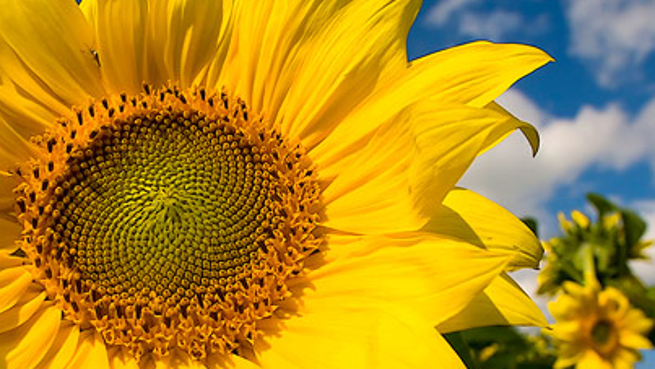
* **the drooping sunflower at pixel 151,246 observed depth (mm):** 293
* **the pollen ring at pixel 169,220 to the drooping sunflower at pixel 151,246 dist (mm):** 10
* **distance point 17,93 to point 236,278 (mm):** 90
